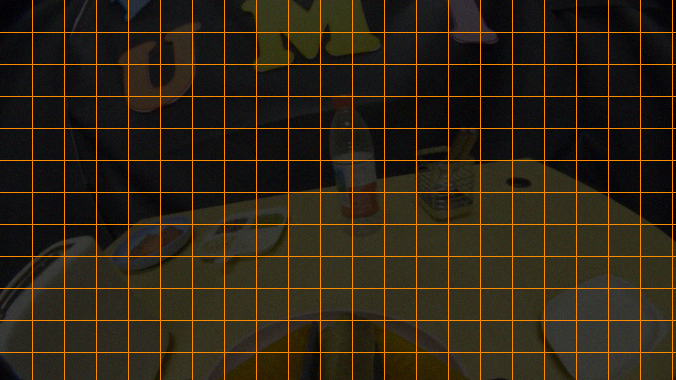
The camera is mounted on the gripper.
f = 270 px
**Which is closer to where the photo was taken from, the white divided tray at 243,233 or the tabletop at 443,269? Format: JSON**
{"result": "tabletop"}

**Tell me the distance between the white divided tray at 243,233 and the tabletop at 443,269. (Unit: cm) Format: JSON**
{"result_cm": 33.0}

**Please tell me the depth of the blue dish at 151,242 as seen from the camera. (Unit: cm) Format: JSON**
{"result_cm": 44.1}

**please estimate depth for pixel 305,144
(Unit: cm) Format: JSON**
{"result_cm": 72.1}

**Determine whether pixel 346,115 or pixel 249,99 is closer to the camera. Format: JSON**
{"result": "pixel 346,115"}

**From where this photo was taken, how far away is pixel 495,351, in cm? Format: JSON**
{"result_cm": 16.0}

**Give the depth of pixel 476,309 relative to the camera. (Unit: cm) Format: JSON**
{"result_cm": 21.9}

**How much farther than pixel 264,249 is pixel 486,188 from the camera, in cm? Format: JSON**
{"result_cm": 11.3}

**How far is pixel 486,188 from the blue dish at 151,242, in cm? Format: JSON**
{"result_cm": 70.3}

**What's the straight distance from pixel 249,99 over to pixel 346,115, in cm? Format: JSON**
{"result_cm": 44.9}

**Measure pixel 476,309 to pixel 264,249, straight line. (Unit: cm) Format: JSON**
{"result_cm": 30.5}

